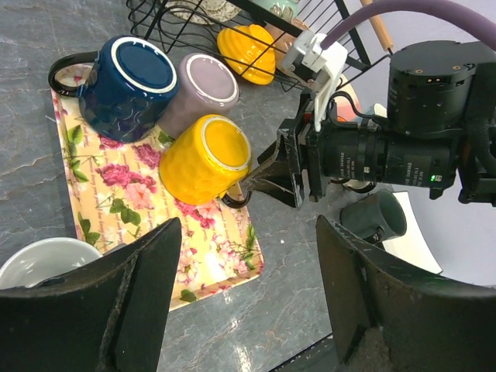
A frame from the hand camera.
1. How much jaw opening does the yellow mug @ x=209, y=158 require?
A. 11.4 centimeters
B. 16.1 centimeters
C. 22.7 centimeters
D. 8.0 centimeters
D
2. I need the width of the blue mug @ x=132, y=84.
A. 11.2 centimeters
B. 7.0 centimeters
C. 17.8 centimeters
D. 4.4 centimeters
A
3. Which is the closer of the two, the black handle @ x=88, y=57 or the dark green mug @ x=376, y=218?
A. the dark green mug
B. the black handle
B
